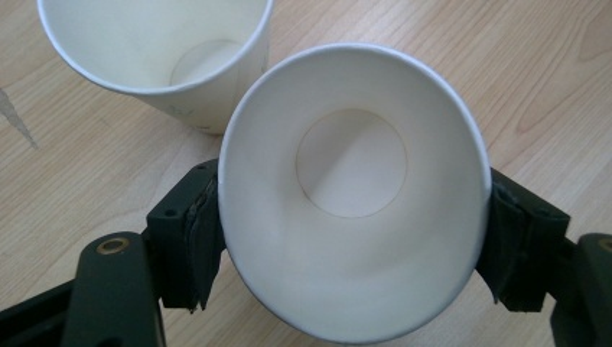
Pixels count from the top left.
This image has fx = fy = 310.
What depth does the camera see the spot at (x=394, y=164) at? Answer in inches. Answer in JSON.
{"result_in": 5}
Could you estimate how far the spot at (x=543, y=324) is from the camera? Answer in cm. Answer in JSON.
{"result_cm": 16}
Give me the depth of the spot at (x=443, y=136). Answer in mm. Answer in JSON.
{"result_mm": 91}
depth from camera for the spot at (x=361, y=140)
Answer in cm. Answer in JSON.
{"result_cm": 13}
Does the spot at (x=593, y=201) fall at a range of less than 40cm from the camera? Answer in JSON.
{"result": true}
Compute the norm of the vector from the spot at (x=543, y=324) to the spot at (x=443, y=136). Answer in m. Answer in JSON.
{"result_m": 0.14}
